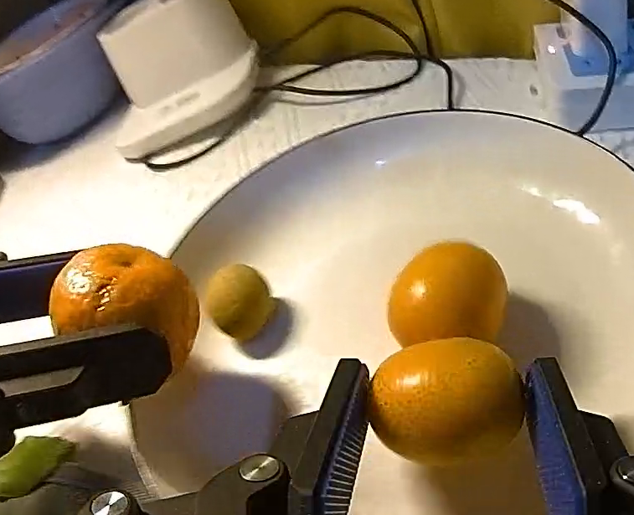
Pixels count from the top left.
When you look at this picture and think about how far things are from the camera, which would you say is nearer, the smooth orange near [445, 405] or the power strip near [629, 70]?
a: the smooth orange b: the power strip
a
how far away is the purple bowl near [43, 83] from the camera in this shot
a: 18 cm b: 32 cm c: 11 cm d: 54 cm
b
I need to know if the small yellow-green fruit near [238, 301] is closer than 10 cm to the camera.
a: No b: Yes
a
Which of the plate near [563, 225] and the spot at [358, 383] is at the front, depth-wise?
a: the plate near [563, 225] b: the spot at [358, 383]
b
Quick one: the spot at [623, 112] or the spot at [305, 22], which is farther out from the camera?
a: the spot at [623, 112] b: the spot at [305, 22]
b
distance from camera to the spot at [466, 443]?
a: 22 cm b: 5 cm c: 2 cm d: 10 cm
d
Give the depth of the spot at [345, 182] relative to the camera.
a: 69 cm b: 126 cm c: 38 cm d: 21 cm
d
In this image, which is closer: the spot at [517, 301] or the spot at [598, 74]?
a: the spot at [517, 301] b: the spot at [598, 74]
a
